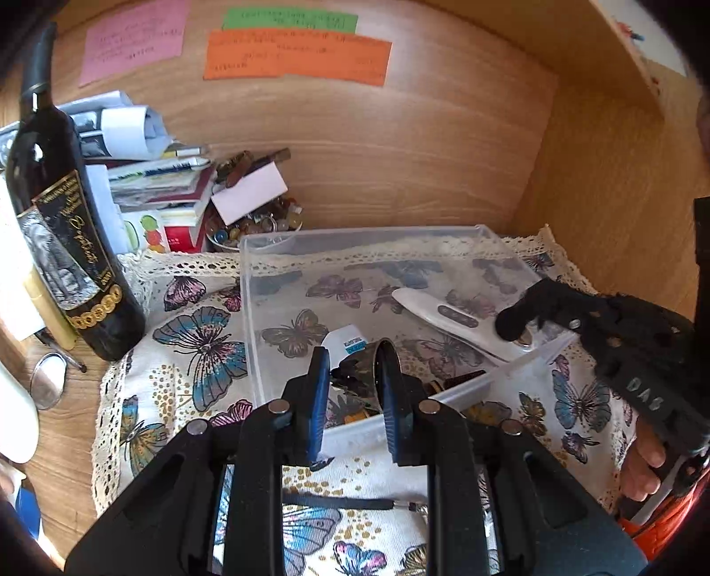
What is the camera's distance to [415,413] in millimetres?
75

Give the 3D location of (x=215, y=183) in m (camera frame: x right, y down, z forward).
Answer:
(-0.139, -0.103, 0.231)

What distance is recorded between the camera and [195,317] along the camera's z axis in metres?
0.207

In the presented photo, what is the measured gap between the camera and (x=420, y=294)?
0.854ft

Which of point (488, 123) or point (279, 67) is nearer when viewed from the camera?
point (279, 67)

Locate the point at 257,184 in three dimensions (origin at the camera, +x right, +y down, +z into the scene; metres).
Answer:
(-0.094, -0.098, 0.237)

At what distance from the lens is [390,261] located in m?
0.322

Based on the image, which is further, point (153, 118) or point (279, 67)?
point (279, 67)

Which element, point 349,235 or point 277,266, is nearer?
point 349,235

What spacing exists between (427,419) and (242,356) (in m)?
0.168

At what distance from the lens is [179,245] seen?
0.695ft

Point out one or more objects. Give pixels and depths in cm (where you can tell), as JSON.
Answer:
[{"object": "clear plastic box", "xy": [355, 235]}, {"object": "small mirror", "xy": [47, 386]}, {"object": "butterfly cloth", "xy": [195, 337], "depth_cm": 19.5}, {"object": "thin black stick", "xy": [337, 503], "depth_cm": 12.9}, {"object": "dark wine bottle", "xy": [58, 231]}]

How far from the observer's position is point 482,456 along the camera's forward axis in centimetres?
6.2

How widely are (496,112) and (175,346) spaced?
1.608 ft

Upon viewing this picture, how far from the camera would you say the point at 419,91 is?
0.273 metres

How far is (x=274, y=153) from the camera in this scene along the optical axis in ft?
0.808

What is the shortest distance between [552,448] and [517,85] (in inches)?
18.61

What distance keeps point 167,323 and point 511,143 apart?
1.710ft
